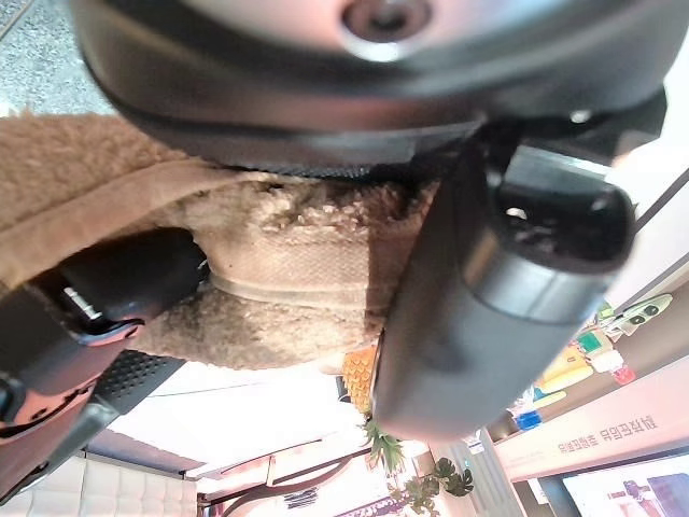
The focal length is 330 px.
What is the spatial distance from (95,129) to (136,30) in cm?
4.8

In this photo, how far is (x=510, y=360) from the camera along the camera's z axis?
2.52 inches

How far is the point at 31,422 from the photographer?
0.083m

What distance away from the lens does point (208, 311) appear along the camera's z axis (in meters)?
0.092

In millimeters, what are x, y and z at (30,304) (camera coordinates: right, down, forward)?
(-75, 7, 75)

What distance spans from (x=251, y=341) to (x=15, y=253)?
0.057m

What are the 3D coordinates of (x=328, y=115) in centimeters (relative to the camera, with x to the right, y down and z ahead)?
(-0.5, -2.5, 5.3)

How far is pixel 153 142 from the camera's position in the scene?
0.252 ft

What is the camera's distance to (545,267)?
50mm

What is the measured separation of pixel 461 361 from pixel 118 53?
3.04 inches

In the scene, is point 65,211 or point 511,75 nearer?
point 511,75

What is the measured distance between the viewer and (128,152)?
3.05 inches

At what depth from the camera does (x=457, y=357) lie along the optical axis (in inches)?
2.63

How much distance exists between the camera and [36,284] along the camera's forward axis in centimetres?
7.5

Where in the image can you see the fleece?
[291,280]

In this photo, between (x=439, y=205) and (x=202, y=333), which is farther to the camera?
(x=202, y=333)

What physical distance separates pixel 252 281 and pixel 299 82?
1.92 inches
